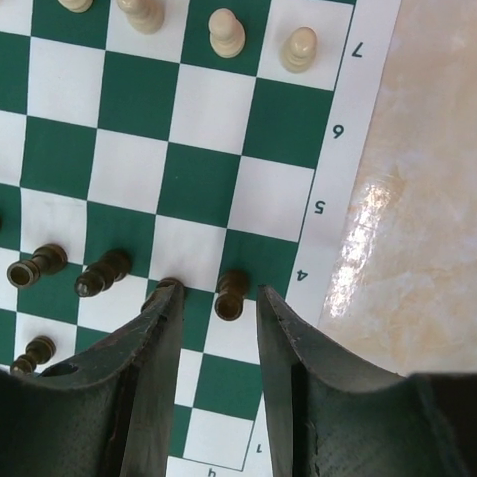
> Is the green-white checked board near 106,136 positioned left of the gripper? Answer in JSON.
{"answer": true}
> To reach the small dark pawn near 233,286, which way would the green-white checked board near 106,136 need to slide across the image, right or left? Answer in JSON.
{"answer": "right"}
> Can you tell me whether moving the gripper 7 cm forward would bring its fingertips beyond the green-white checked board near 106,136? Answer in JSON.
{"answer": false}
> Judging by the image, which way, down or up, should the small dark pawn near 233,286 go to reach the green-white checked board near 106,136? Answer in JSON.
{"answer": "up"}
